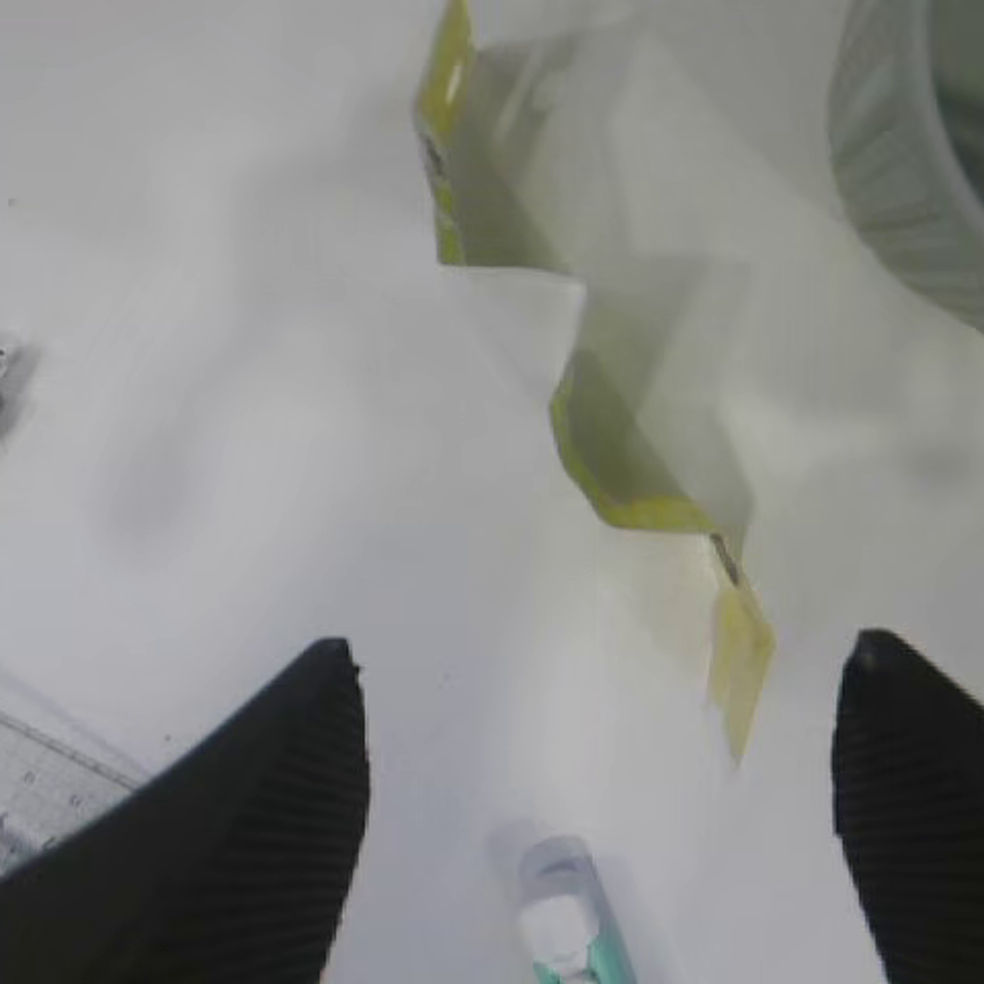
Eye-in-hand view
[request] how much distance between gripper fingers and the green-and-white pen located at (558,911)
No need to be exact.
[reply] approximately 4 inches
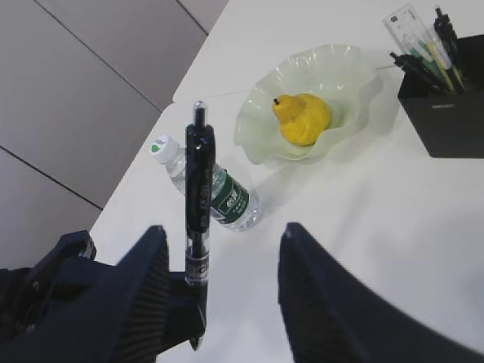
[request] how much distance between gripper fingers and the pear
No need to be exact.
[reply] approximately 17 inches
